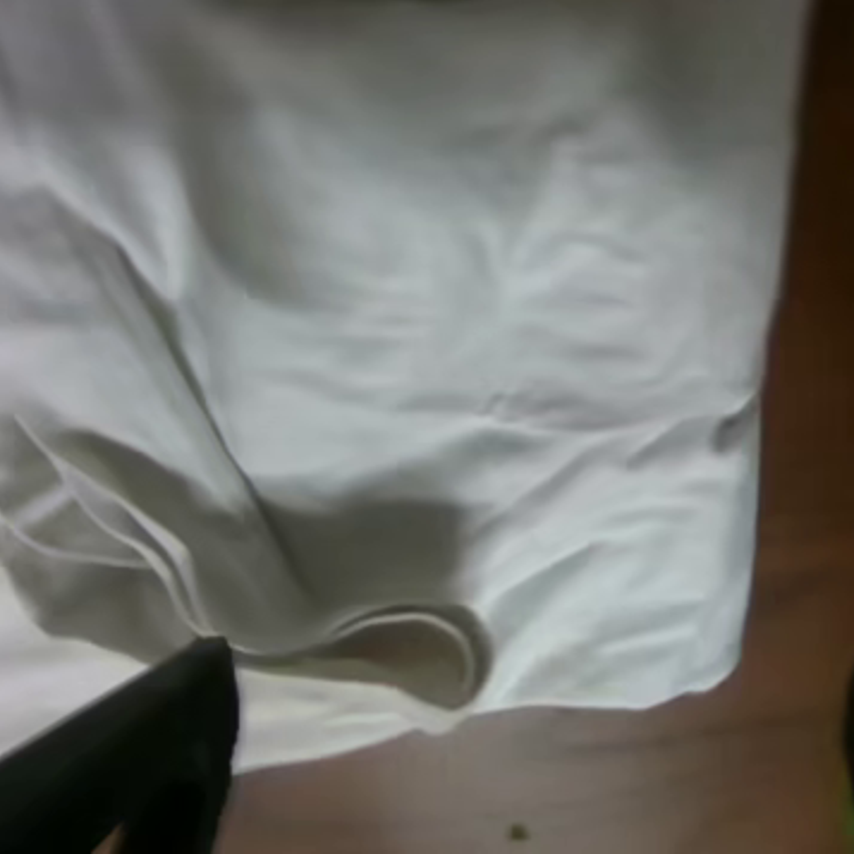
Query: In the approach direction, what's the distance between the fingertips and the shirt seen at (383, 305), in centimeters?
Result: Depth-wise, along the approach, the shirt seen at (383, 305) lies in front of the fingers by 7.4 cm.
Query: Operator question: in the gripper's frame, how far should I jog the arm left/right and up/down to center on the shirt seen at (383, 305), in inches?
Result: The in-plane displacement from the gripper axis to the shirt seen at (383, 305) amounts to 1.2 in to the left and 1.1 in up.
